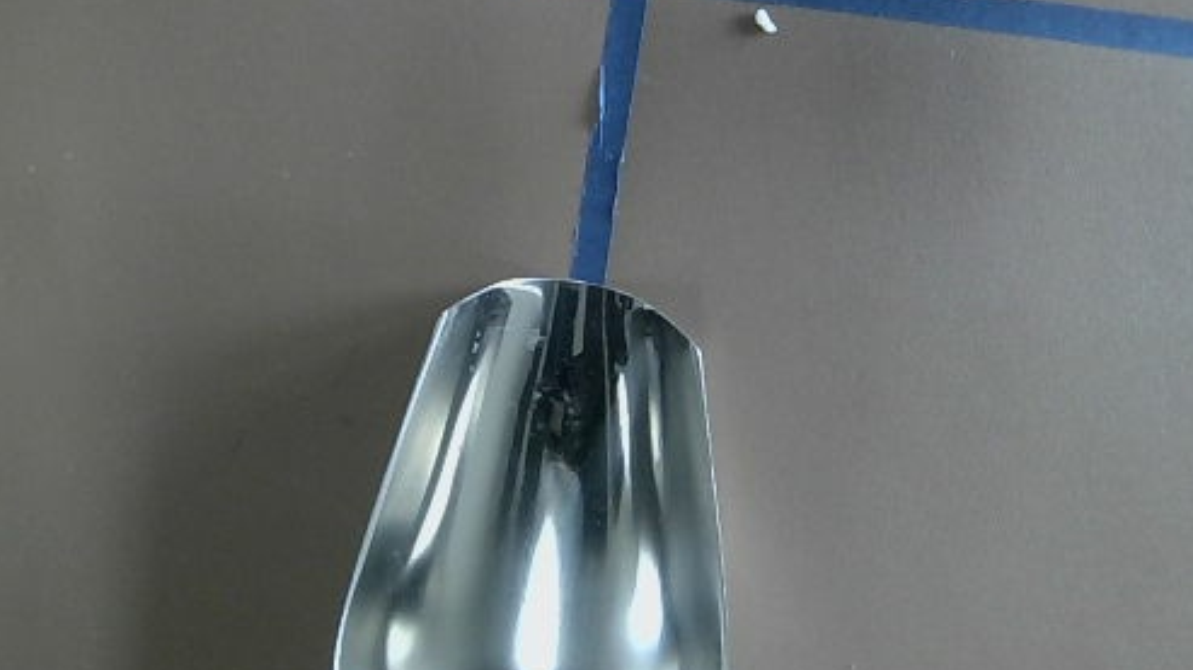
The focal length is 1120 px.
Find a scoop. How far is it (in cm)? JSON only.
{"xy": [531, 659], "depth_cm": 29.2}
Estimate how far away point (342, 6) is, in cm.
31.6
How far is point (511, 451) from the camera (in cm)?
29.6
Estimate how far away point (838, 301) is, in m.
0.310
